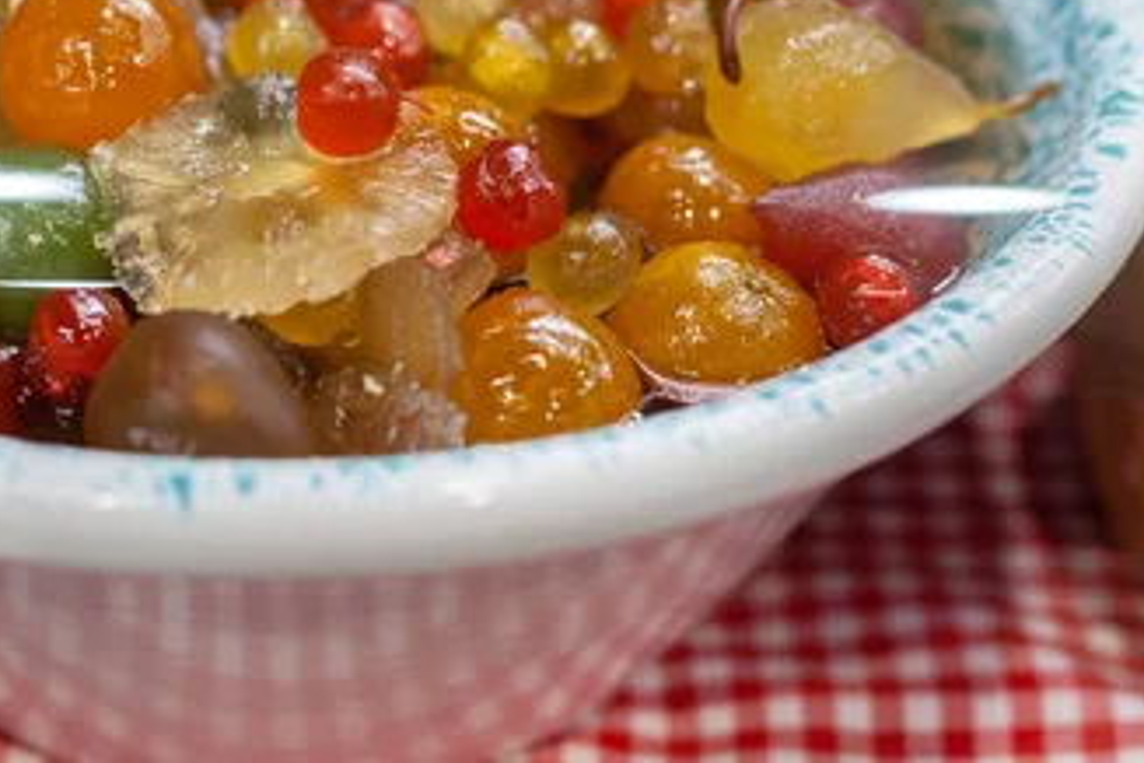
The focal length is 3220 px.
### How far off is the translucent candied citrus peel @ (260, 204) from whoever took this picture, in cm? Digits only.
58.5

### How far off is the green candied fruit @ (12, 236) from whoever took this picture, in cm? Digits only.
59.4

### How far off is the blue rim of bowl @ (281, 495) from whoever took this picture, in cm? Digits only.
52.9

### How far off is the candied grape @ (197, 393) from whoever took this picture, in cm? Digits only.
55.3

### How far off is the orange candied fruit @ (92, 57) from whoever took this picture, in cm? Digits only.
60.6

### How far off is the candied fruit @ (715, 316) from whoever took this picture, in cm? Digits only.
59.3

